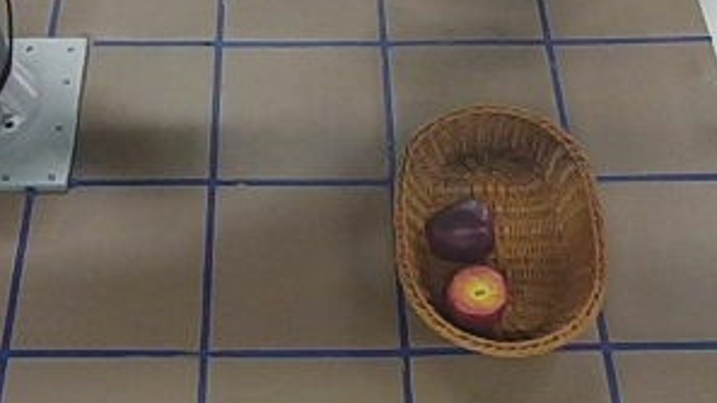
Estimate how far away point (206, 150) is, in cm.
120.5
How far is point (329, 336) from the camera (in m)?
1.07
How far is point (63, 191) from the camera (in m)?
1.18
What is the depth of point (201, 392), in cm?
103.8
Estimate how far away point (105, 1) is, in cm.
133.8
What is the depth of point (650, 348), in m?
1.06
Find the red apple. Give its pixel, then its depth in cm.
(479, 295), 100.9 cm
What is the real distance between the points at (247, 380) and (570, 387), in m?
0.38
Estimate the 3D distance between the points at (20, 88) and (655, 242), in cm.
84.0
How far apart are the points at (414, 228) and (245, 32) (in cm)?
42.6
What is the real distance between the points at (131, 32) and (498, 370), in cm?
70.9
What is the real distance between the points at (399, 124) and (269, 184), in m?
0.20
